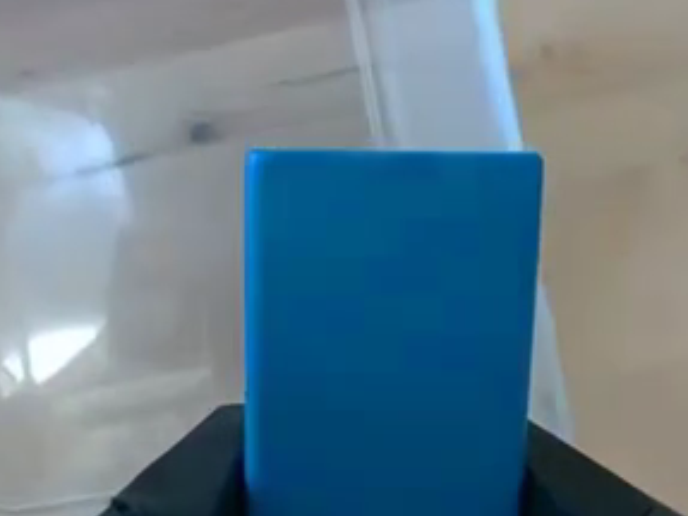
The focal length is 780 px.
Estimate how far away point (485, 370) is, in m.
0.080
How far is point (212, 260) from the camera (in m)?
0.175
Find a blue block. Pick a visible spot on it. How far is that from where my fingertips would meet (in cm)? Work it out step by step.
Where the fingertips would meet: pixel (365, 448), depth ≈ 11.0 cm
Blue block: pixel (391, 234), depth ≈ 7.8 cm
Ahead = object depth - fingertip depth = 7.8 - 11.0 = -3.2 cm
Right of the fingertips ≈ 0.0 cm
Down from the fingertips ≈ -2.7 cm
Total distance = sqrt(ahead^2 + right^2 + down^2) = sqrt((-3.2)^2 + 0.0^2 + (-2.7)^2) = 4.2 cm
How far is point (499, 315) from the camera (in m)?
0.079
